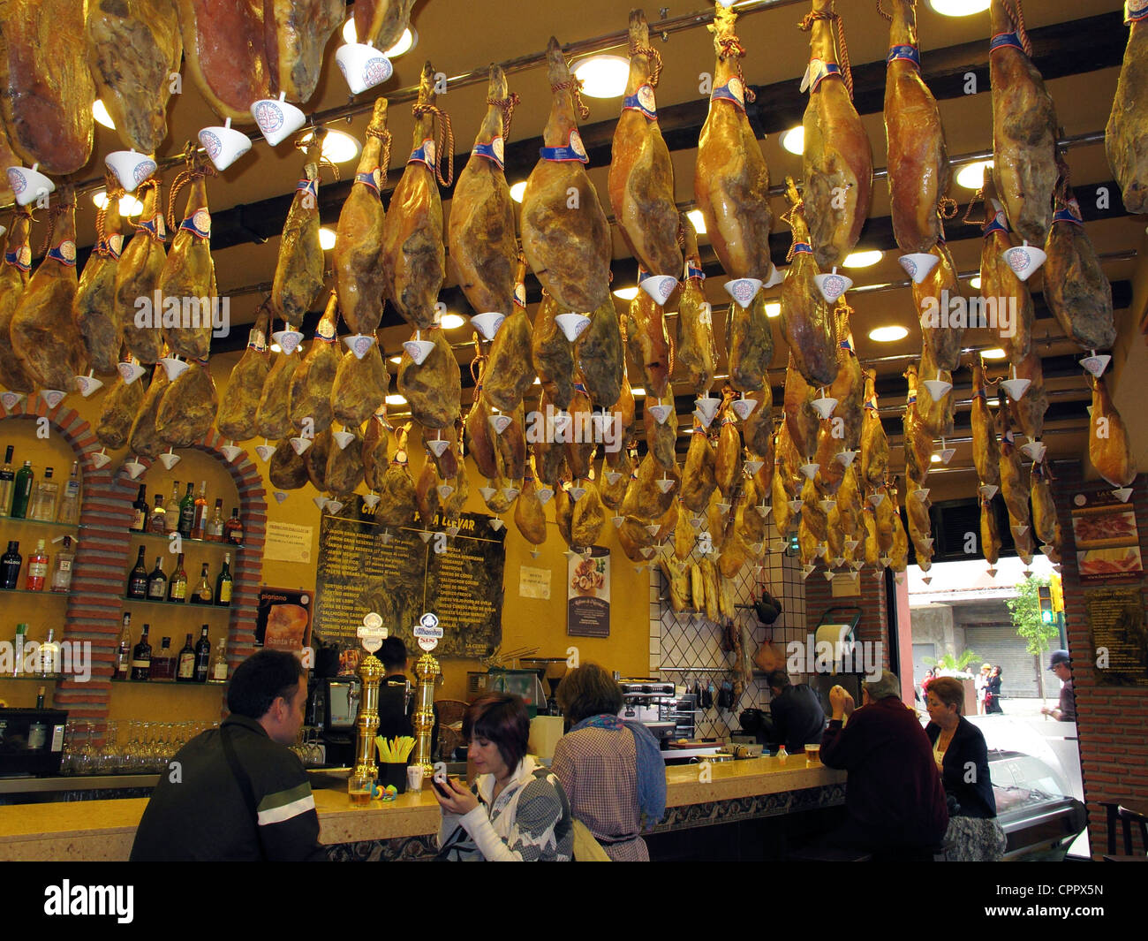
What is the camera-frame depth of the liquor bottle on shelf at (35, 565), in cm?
526.6
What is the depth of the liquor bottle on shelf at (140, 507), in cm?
585.2
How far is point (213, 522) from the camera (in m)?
6.242
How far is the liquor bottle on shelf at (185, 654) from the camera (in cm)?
591.4
